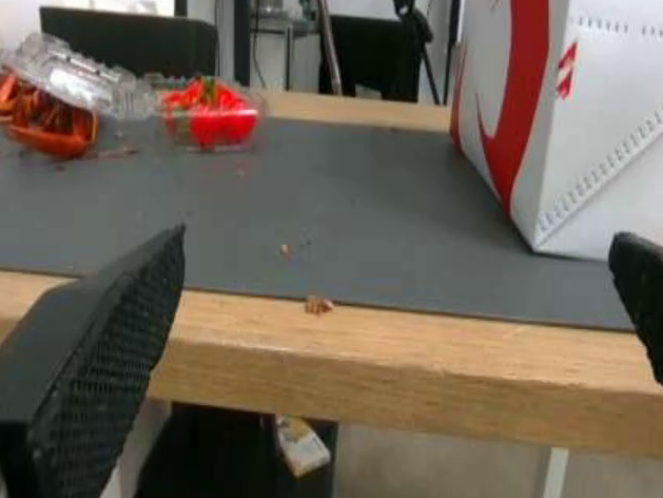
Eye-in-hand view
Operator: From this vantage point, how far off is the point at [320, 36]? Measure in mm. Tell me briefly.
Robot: It's roughly 2650 mm from the lens.
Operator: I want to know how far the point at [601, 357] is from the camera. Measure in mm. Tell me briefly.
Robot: 194 mm or so.
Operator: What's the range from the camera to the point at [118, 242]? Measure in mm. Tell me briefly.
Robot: The point at [118, 242] sits about 267 mm away.
